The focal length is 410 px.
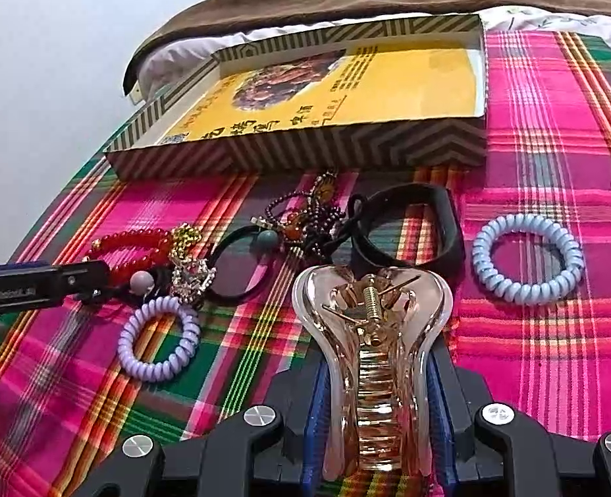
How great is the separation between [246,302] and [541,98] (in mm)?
263

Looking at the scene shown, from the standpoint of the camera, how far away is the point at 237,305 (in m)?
0.209

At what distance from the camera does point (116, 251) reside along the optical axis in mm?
283

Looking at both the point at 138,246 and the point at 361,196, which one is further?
the point at 138,246

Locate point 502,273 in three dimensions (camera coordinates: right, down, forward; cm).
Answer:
(9.0, 1.2, 17.2)

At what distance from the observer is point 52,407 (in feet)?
0.643

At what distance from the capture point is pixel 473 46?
1.160 ft

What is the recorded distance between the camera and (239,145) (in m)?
0.274

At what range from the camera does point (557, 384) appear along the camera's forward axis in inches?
5.05

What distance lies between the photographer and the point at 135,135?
0.375 m

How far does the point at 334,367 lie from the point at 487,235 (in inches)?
4.77

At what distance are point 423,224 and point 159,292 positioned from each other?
0.510 feet

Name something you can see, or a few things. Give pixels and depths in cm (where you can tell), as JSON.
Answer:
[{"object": "shallow striped box", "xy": [311, 150], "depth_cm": 25.9}, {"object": "black band", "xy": [410, 233]}, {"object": "purple coil hair tie", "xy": [158, 338]}, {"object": "blue coil hair tie", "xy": [527, 267]}, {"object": "rhinestone clip", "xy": [189, 279], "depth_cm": 22.2}]

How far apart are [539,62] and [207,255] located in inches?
13.22

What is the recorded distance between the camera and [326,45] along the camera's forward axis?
1.393 feet

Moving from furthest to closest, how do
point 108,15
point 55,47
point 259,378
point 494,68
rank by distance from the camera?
1. point 108,15
2. point 55,47
3. point 494,68
4. point 259,378

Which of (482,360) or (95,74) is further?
(95,74)

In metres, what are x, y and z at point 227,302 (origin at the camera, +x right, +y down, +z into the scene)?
(-0.042, 0.028, 0.213)
